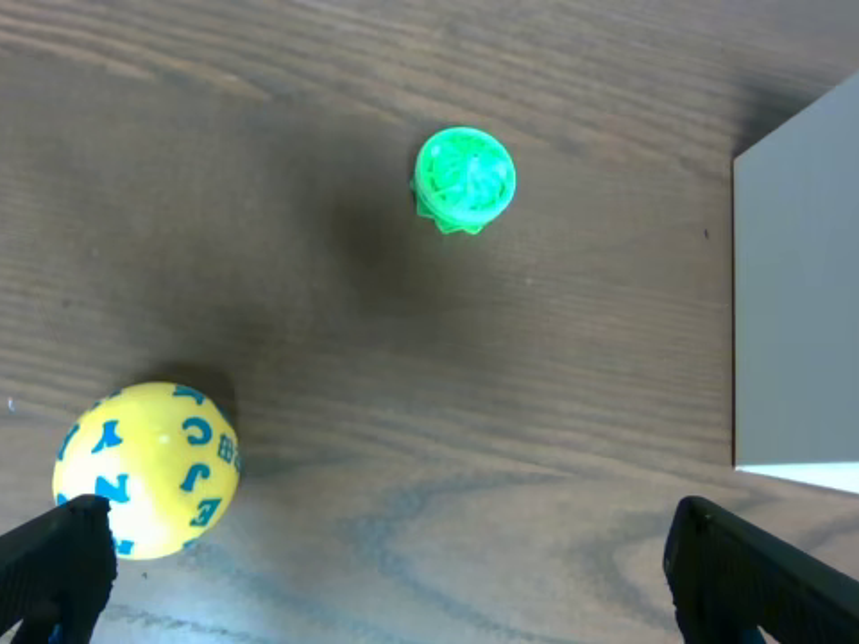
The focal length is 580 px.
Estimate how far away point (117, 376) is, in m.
0.263
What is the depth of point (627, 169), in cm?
33.7
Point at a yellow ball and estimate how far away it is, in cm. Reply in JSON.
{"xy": [149, 449], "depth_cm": 19.8}
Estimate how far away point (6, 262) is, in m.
0.268
